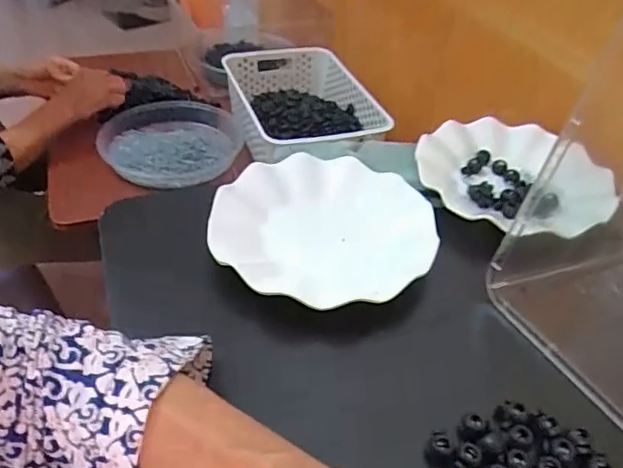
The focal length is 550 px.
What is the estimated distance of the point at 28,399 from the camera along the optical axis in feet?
0.934

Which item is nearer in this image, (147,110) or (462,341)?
(462,341)

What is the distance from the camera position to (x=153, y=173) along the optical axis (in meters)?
0.904

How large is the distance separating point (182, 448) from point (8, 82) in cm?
118.5

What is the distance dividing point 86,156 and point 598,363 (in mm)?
822

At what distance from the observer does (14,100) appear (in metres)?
1.198

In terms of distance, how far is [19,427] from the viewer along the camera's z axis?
0.287m

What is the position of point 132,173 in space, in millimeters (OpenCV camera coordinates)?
(-298, -100, 904)

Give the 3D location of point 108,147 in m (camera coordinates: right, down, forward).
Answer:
(-0.363, -0.154, 0.969)

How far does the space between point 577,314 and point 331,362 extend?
23.5 cm

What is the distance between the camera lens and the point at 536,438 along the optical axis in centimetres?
33.4

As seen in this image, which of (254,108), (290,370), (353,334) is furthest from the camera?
(254,108)

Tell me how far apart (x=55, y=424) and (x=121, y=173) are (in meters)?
0.684

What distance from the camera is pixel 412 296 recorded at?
410 mm

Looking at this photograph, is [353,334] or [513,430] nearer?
[513,430]

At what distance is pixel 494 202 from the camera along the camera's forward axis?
0.513m

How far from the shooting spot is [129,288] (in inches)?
17.01

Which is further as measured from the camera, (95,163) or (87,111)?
(87,111)

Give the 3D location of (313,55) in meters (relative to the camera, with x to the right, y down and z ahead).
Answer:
(0.003, -0.356, 1.089)

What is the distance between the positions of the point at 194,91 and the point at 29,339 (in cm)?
101.7

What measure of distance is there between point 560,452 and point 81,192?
2.626 feet

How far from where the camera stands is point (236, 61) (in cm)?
112.5

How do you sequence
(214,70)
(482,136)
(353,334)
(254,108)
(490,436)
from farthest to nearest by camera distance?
(214,70)
(254,108)
(482,136)
(353,334)
(490,436)
